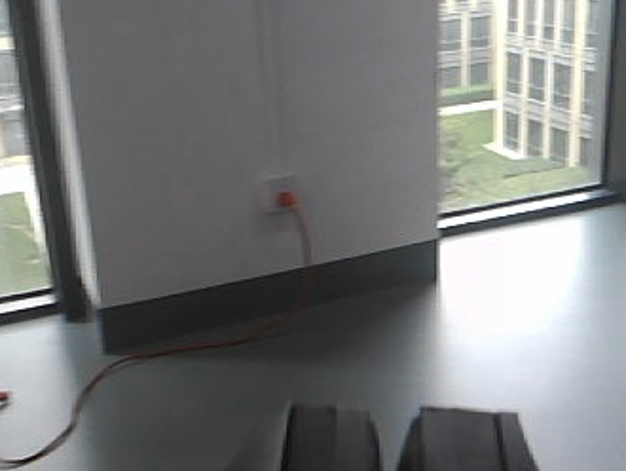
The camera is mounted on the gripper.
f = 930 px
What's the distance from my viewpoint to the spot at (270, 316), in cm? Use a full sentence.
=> The estimated depth of the spot at (270, 316) from the camera is 239.4 cm.
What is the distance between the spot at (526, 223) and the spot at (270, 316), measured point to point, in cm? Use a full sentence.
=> The Euclidean distance from the spot at (526, 223) to the spot at (270, 316) measures 96.6 cm.
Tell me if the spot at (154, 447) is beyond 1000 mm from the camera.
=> yes
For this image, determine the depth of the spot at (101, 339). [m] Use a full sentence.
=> The camera is separated from the spot at (101, 339) by 2.264 m.
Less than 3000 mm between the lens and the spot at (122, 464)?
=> yes
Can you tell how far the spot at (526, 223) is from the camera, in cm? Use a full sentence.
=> In this image, the depth of the spot at (526, 223) is roughly 291.2 cm.
